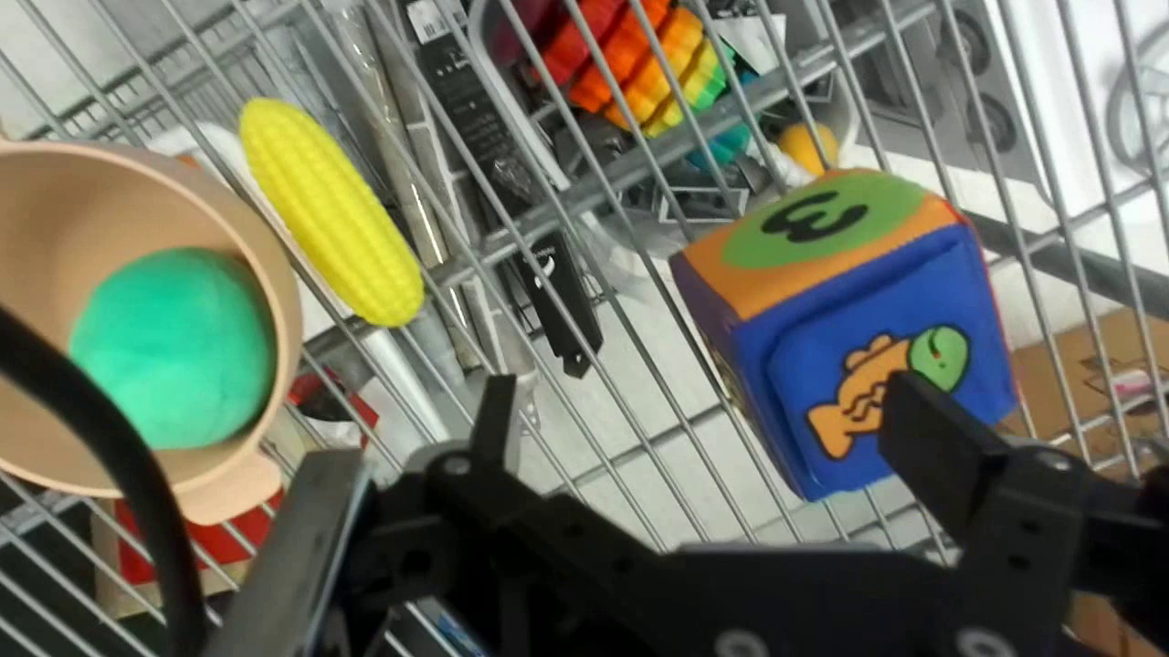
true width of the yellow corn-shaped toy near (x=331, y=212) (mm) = 31
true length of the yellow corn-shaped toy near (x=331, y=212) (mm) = 91
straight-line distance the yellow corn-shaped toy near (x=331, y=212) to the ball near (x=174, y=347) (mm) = 65
